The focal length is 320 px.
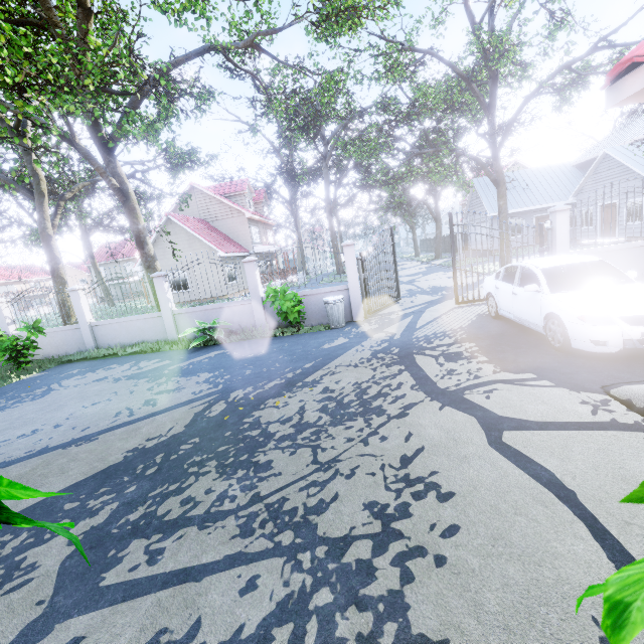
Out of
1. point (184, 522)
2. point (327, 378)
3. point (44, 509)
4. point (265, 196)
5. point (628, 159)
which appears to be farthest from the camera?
point (265, 196)

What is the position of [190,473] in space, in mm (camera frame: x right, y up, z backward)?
(-1570, -1811, -3850)

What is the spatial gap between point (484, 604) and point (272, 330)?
9.27 metres

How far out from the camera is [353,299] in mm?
10453

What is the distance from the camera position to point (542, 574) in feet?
7.01

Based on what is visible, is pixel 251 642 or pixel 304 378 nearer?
pixel 251 642

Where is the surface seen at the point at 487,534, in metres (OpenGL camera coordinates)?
(1.27, -1.63, -2.47)

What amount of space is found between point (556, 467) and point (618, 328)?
2.97 metres

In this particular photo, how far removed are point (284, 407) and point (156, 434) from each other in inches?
78.7

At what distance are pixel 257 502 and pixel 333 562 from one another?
105 centimetres

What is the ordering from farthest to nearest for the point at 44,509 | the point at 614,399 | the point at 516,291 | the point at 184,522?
the point at 516,291, the point at 614,399, the point at 44,509, the point at 184,522

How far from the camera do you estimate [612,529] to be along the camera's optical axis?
2.36m

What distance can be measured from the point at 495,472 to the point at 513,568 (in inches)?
38.8

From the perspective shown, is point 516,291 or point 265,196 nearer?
point 516,291

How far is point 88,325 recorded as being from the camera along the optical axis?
11734 mm

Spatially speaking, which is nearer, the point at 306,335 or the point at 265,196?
the point at 306,335

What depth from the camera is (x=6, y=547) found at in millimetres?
3137

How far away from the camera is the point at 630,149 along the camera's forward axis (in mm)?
18969

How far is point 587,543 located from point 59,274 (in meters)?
17.7

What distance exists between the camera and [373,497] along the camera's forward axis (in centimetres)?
302

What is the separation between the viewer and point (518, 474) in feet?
9.91

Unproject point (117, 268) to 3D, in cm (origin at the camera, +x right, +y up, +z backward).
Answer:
(-3114, 819, -4897)

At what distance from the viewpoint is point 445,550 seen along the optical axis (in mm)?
2400
